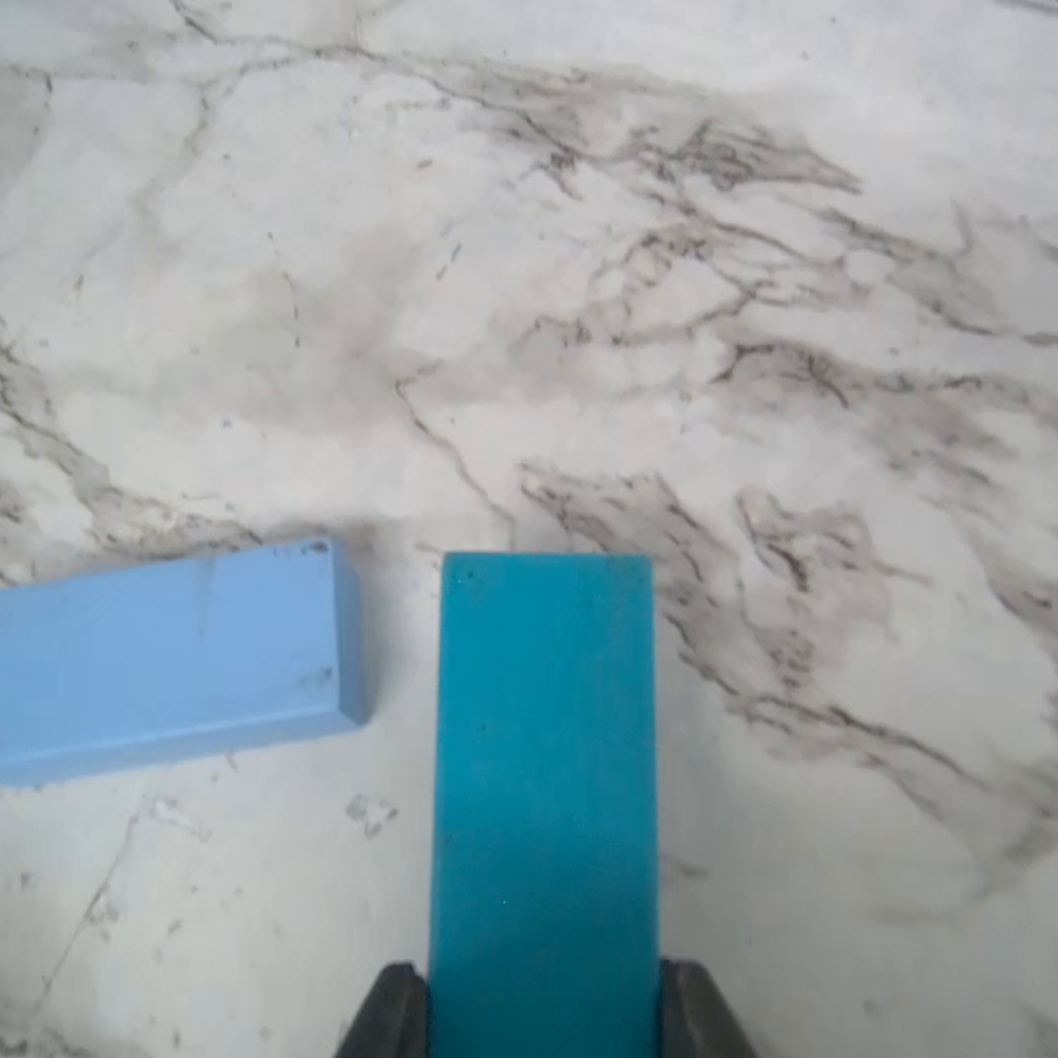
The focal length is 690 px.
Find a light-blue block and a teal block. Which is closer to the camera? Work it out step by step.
Light-blue block: pixel (200, 656), depth ≈ 10.6 cm
Teal block: pixel (545, 863), depth ≈ 8.4 cm
Depths: 8.4 < 10.6
Closer: teal block
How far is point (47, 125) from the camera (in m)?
0.168
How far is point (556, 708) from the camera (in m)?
0.089
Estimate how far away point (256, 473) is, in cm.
13.4
